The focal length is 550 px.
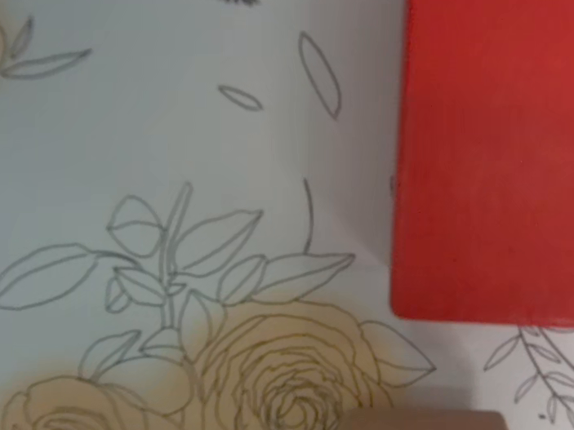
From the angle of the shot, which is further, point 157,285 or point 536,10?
point 157,285

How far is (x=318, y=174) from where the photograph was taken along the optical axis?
3.87 inches

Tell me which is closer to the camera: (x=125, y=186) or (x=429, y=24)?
(x=429, y=24)

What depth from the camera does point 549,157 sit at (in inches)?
2.53

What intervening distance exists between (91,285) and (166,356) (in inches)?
0.68

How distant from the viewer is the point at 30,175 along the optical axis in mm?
107

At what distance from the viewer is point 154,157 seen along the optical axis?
103 millimetres

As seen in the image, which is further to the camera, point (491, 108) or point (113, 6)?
point (113, 6)

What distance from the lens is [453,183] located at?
0.218 feet

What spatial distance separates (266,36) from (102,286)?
0.164 ft

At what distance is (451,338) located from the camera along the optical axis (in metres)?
0.10

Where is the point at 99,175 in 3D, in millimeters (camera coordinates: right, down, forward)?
(-30, -5, 105)

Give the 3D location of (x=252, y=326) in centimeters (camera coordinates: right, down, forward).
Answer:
(-0.6, 2.0, 10.3)

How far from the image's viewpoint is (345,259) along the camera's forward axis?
0.324 ft

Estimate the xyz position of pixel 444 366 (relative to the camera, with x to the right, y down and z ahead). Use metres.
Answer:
(0.030, 0.027, 0.097)

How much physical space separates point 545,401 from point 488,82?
62 mm

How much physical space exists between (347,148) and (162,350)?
0.159 feet

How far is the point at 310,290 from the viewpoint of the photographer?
10.1 cm

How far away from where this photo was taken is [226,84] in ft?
0.33

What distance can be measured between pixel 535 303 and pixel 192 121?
63 millimetres
